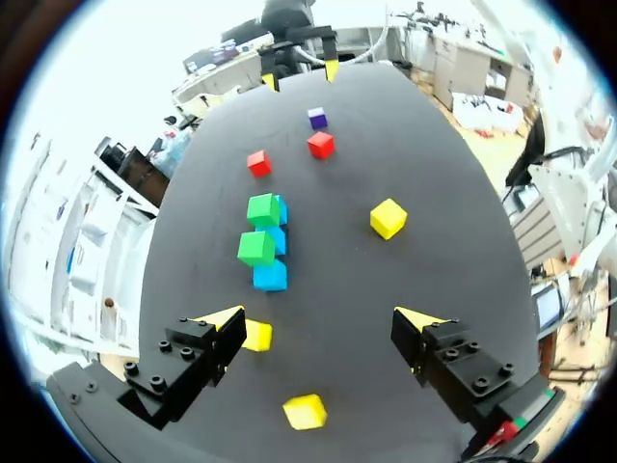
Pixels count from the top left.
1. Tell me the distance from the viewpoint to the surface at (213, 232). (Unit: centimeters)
It's 30.6cm away.
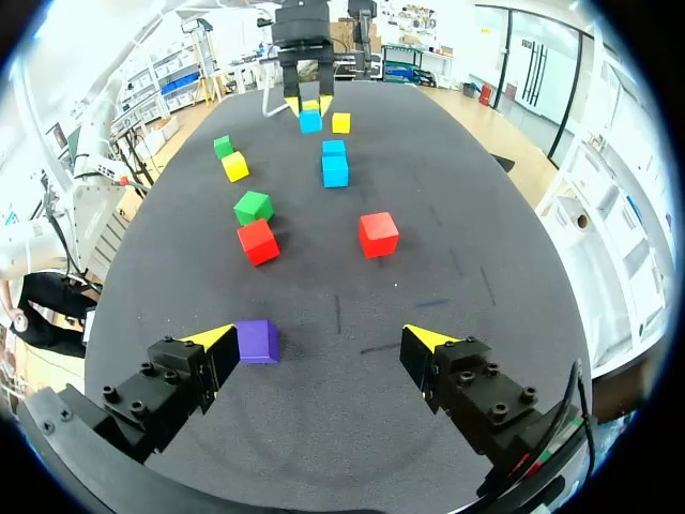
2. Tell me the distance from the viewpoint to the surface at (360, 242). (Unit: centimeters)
It's 23.3cm away.
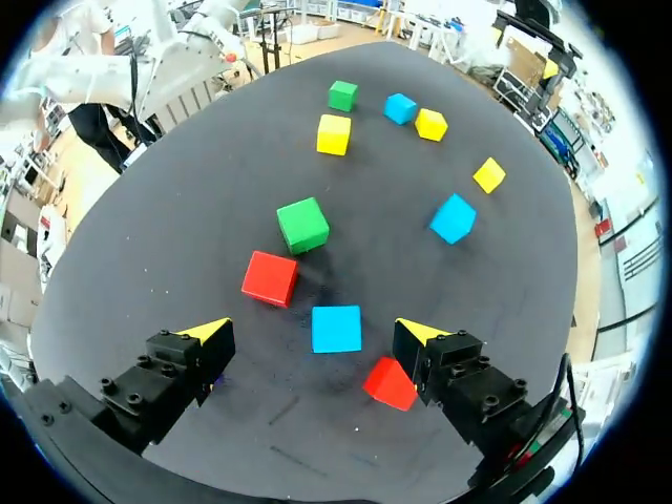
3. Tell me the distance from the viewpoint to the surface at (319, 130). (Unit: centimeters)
It's 19.4cm away.
